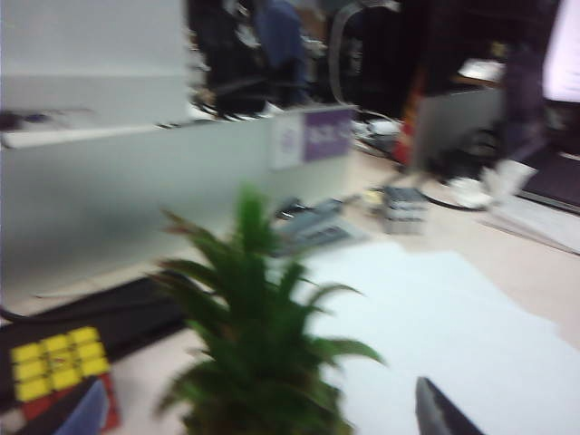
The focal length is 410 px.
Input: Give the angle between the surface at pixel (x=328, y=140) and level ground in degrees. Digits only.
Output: 89
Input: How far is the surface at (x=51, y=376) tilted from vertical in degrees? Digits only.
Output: 88
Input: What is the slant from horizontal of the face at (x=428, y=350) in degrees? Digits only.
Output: 2
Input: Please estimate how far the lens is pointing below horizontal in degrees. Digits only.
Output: 27
